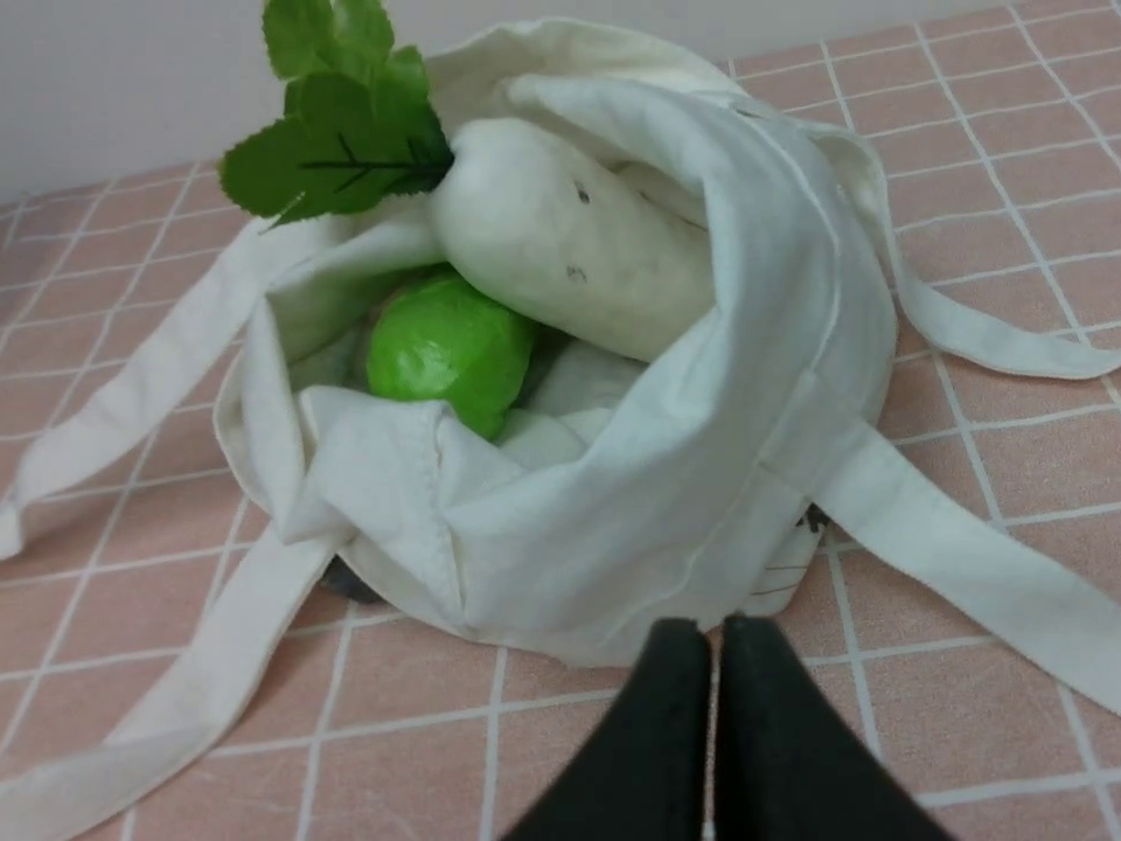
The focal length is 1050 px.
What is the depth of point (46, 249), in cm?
52.5
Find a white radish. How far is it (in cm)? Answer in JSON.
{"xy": [555, 237], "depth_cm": 31.0}
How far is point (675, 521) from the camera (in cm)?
23.9
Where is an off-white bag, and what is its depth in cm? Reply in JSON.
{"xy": [597, 527], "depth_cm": 22.9}
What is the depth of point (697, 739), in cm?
9.0
